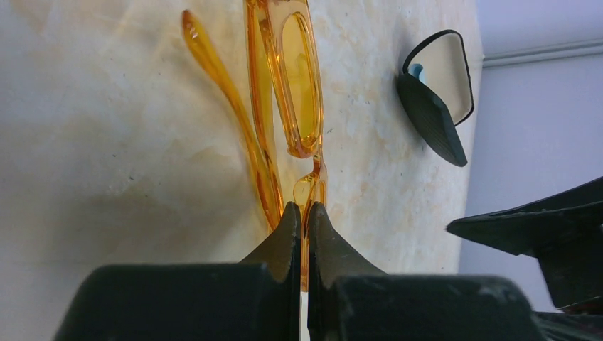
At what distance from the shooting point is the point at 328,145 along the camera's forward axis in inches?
8.34

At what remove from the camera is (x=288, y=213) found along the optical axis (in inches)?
4.94

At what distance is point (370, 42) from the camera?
25.2cm

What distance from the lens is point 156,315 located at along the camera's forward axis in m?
0.03

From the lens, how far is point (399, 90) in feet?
0.98

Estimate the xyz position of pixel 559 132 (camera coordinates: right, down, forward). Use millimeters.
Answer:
(562, -84, 672)

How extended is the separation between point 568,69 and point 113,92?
3.040 feet

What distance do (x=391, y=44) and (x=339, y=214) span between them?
173 millimetres

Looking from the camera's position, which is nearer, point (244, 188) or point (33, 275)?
point (33, 275)

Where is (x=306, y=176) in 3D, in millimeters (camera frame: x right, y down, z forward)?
(0, 3, 169)

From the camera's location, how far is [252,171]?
6.12 inches

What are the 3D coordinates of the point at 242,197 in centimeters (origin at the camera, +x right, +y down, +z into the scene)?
(-3.1, 1.3, 15.2)

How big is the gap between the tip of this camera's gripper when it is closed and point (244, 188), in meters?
0.03

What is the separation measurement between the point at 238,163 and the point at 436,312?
12.8 cm

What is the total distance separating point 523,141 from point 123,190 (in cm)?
83.0

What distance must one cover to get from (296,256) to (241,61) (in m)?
0.10

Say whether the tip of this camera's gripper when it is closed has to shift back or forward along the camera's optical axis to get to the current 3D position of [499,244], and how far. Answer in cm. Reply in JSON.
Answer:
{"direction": "forward", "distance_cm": 7.5}

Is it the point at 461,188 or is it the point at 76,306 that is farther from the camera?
the point at 461,188

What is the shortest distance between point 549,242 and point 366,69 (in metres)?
0.18

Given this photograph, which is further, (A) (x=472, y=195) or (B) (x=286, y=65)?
(A) (x=472, y=195)

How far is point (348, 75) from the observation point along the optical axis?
0.743ft

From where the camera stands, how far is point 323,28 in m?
0.20

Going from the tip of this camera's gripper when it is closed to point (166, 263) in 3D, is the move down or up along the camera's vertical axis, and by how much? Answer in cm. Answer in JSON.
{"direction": "down", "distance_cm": 1.8}

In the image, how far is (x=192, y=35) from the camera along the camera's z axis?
0.12 metres

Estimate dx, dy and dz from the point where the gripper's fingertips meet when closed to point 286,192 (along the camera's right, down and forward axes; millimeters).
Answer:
(-11, -7, 25)

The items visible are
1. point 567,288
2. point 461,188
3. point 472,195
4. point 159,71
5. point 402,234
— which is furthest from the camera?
point 472,195

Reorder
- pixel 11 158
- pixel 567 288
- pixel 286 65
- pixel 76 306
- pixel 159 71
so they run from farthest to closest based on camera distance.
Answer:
pixel 567 288
pixel 286 65
pixel 159 71
pixel 11 158
pixel 76 306
